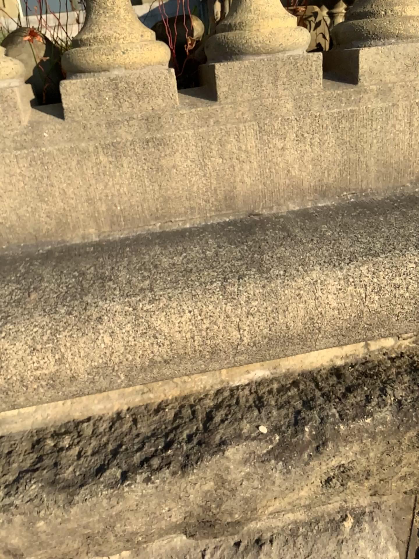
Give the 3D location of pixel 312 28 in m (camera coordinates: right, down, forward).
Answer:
(0.24, -0.56, 1.07)

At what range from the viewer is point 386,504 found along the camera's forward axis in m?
1.08

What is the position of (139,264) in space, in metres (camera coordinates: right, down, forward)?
(-0.11, -0.01, 0.75)

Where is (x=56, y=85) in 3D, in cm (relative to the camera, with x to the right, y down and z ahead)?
(-29, -37, 91)

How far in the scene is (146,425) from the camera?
0.79 m

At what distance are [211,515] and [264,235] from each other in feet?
1.64

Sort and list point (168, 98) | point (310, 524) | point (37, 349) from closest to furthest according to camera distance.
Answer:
1. point (37, 349)
2. point (168, 98)
3. point (310, 524)

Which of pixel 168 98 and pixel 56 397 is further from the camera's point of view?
pixel 168 98

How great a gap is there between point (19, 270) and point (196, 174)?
0.34 meters

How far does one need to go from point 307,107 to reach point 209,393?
1.76 ft

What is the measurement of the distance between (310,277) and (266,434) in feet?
0.91

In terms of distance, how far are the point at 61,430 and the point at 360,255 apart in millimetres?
573

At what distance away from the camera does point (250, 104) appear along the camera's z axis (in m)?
0.81

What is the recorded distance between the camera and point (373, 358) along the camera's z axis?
89 centimetres

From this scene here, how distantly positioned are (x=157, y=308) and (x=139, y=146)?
29 cm

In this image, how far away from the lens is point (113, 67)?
76 centimetres

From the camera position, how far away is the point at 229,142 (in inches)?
31.9

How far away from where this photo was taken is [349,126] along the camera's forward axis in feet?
2.74

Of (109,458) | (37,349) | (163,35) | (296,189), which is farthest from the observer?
(163,35)

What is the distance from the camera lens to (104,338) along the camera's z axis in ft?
2.11

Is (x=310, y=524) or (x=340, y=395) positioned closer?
(x=340, y=395)

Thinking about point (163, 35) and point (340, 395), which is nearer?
point (340, 395)

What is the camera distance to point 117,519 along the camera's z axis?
0.74 meters
